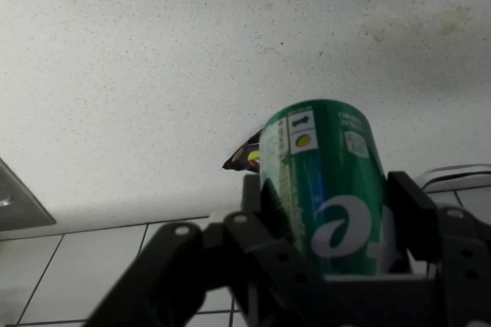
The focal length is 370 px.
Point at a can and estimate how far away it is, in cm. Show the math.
Position in the image: (324, 153)
Opposite edges: (272, 187), (383, 187)
Size in the image = 383 − 272 = 111 px
Actual size ≈ 4.4 cm
Depth = focal length × actual size / size in the image = 370 × 4.4 / 111 = 14.7 cm
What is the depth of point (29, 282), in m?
0.741
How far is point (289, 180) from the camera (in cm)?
14.8
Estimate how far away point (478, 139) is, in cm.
60.7
